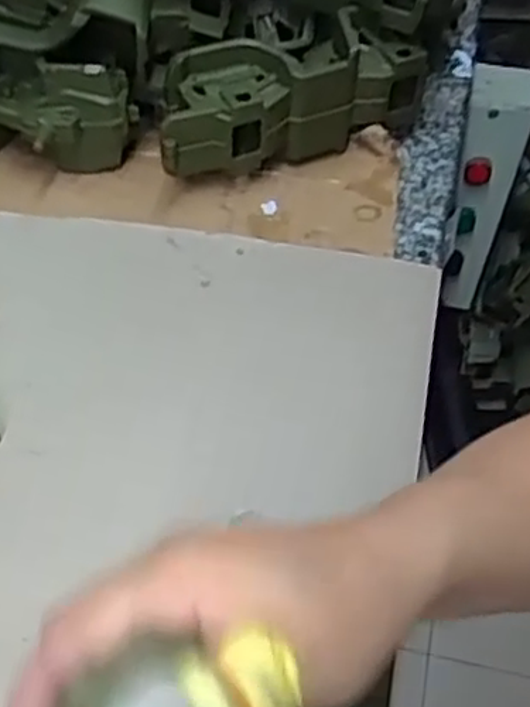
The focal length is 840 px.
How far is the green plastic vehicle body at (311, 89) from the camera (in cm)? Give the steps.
Endpoints: (158, 128), (427, 60)
True size ~ 18.3 cm
Size in pixels = sqrt((427 - 158)**2 + (128 - 60)**2) = 277 px
Distance = focal length * true size / size in pixels = 840 * 18.3 / 277 = 55.5 cm
